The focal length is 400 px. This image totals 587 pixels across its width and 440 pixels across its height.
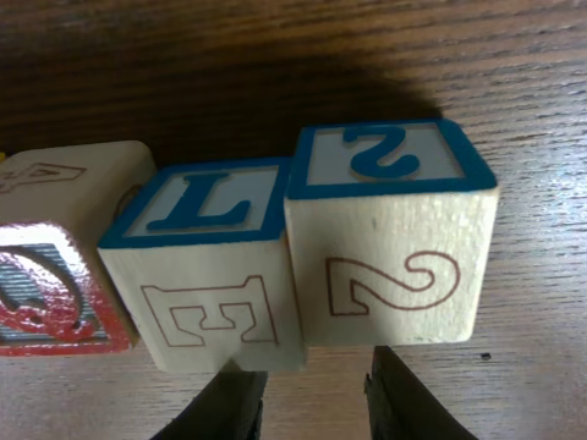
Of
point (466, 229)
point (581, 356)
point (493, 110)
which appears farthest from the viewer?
point (581, 356)

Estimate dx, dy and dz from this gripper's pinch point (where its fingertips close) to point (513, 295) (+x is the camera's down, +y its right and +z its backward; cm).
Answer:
(-1.5, 5.1, -0.4)

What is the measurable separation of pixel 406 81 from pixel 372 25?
0.012 meters

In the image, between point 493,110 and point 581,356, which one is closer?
point 493,110

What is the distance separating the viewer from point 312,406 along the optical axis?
0.133 m

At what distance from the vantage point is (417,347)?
0.112 m

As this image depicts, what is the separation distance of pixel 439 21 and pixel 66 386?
0.153 m

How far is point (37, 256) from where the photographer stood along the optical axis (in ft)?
0.208

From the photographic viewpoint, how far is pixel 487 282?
0.097 meters

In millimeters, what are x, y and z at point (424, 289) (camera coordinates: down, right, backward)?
(11, 20, -60)

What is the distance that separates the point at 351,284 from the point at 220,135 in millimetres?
42

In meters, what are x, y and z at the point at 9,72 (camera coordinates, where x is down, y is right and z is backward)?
(-0.028, -0.055, -0.079)

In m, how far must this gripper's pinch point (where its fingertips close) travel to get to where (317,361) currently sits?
0.026

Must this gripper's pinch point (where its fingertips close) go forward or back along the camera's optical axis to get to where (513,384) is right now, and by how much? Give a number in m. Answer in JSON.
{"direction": "forward", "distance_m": 0.023}

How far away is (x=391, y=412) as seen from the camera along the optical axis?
71 millimetres

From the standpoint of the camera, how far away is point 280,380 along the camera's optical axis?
12.6cm

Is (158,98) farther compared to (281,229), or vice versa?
(158,98)

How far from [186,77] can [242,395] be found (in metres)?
0.060

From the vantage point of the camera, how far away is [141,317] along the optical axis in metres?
0.068

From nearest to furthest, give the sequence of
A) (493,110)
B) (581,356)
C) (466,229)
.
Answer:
(466,229) → (493,110) → (581,356)

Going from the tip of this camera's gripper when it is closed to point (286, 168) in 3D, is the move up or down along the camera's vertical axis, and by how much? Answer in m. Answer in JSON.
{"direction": "up", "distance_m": 0.044}

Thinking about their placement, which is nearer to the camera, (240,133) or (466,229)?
(466,229)

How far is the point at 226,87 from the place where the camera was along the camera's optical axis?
7.6 cm

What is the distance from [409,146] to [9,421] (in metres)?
0.176

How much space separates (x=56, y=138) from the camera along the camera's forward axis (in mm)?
86

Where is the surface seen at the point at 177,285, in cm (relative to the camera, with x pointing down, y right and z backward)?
(1.0, -1.8, -6.3)
